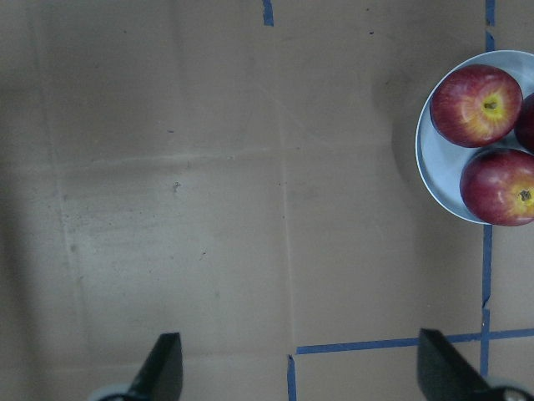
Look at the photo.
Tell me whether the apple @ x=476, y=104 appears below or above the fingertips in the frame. above
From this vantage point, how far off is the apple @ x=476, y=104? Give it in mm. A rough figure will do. about 356 millimetres
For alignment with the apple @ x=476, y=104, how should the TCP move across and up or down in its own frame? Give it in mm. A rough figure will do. 178 millimetres to the right and 123 millimetres up
